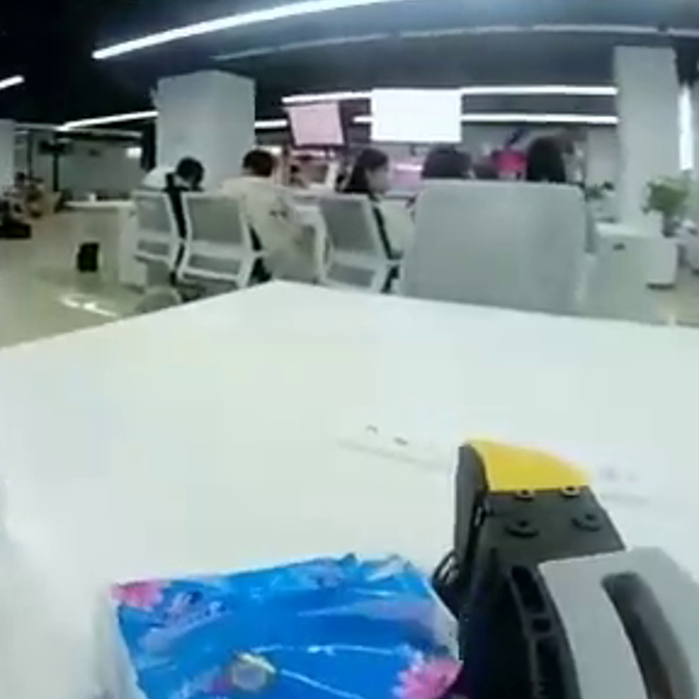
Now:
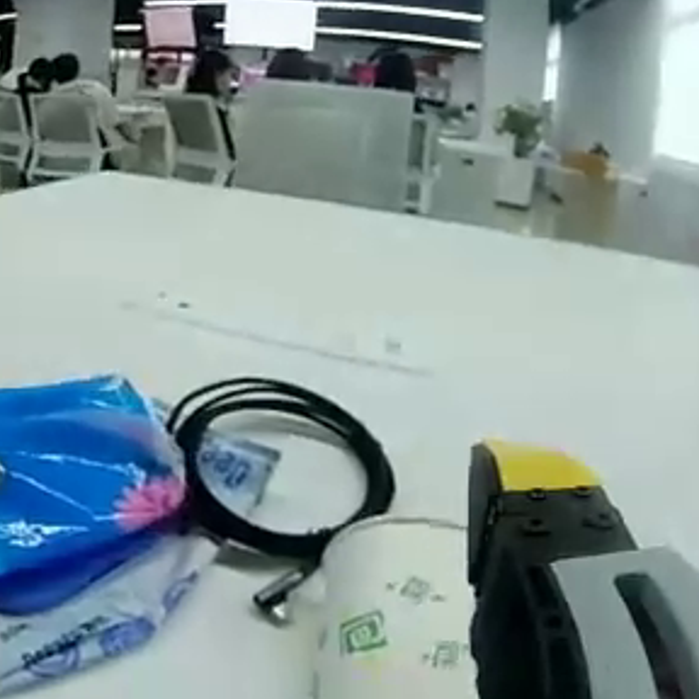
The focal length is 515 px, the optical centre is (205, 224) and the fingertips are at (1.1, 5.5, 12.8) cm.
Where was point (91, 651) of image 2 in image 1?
out of view
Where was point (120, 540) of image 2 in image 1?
out of view
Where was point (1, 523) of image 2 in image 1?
out of view
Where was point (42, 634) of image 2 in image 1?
out of view
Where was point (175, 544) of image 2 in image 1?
out of view
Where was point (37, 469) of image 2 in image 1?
[308, 665]
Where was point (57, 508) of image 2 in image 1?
out of view
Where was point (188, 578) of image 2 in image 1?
out of view
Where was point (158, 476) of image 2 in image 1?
[434, 656]
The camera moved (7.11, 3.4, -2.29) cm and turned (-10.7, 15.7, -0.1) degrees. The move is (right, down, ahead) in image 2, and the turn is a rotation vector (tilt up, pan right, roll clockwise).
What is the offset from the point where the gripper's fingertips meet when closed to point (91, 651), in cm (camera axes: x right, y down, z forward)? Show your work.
In image 1: out of view, so can't triangulate
Depth ≈ 14.6 cm
Right of the camera ≈ -4.5 cm
Down from the camera ≈ 16.7 cm
Offset = (right, down, depth) − fingertips = (-4.5, 16.7, 14.6) − (1.1, 5.5, 12.8) = (-5.6, 11.2, 1.8) cm
Between the fingers? no
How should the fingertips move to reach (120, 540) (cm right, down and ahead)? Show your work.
In image 1: out of view, so can't triangulate
Depth ≈ 19.6 cm
Right of the camera ≈ -3.8 cm
Down from the camera ≈ 14.1 cm
Offset = (right, down, depth) − fingertips = (-3.8, 14.1, 19.6) − (1.1, 5.5, 12.8) = (-4.9, 8.6, 6.8) cm
Between the fingers? no
